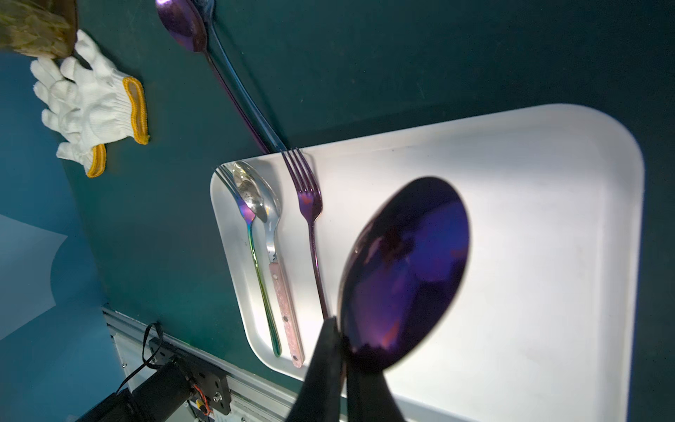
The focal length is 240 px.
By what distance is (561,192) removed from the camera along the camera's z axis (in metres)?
0.132

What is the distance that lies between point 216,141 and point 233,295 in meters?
0.172

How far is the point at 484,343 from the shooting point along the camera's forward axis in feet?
0.551

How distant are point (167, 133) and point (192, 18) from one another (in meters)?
0.126

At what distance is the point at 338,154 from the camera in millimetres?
184

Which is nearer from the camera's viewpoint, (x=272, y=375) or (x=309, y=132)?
(x=309, y=132)

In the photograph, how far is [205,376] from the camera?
35.6cm

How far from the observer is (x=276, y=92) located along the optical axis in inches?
8.01

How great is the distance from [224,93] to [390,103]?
0.164 metres

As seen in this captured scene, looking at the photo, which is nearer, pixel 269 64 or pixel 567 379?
pixel 567 379

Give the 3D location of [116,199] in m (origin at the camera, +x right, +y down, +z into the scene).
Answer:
(-0.354, -0.009, 0.380)

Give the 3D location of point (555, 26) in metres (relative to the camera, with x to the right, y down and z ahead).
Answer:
(0.113, -0.086, 0.121)

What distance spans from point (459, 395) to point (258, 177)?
23.0 centimetres

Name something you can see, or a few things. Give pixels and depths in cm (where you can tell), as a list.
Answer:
- rainbow fork [249, 226]: 24.3 cm
- blue fork [233, 70]: 21.7 cm
- purple spoon [405, 270]
- silver spoon [268, 208]: 21.5 cm

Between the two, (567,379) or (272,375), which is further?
(272,375)

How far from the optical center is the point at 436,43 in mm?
145

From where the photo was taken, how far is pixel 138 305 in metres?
0.429

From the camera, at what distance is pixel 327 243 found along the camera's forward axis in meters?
0.208
